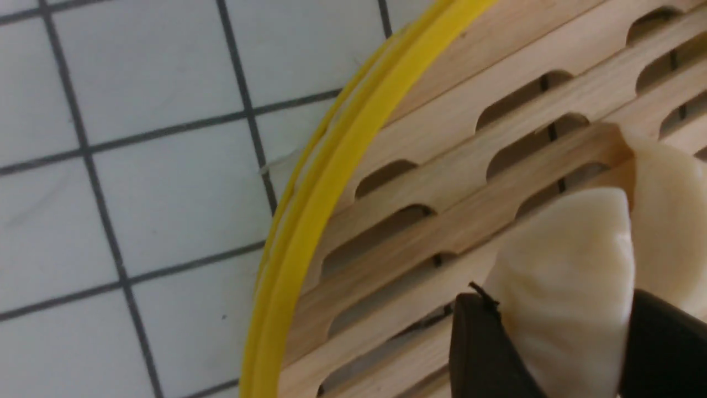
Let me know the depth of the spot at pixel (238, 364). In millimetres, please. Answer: 164 mm, roughly.
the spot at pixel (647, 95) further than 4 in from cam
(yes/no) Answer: yes
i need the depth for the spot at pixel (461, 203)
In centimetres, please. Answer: 14.9 cm, roughly.
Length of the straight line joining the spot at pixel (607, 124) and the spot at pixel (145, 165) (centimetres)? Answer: roughly 14.3 cm
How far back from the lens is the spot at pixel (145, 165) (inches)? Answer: The spot at pixel (145, 165) sits about 6.0 in away.
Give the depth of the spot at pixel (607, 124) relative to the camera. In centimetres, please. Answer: I'd estimate 15.6 cm.
